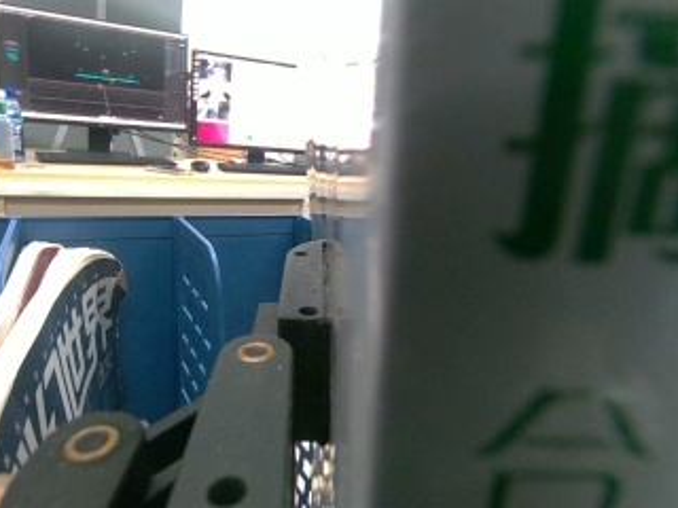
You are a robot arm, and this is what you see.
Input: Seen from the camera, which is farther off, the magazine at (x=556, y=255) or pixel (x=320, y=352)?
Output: pixel (x=320, y=352)
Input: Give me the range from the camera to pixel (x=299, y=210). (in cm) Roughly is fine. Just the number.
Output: 166
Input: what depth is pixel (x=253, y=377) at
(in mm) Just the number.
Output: 75
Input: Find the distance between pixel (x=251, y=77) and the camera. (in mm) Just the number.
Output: 1791
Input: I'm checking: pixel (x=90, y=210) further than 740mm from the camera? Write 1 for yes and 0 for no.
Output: 1
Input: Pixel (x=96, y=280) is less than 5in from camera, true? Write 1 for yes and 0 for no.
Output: 0
